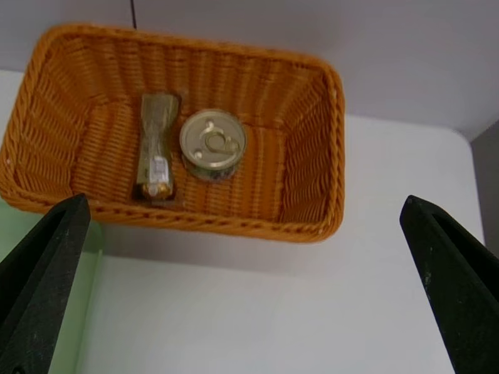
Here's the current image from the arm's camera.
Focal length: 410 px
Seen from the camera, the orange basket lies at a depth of 16.8 inches.
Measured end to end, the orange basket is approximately 11.7 inches.
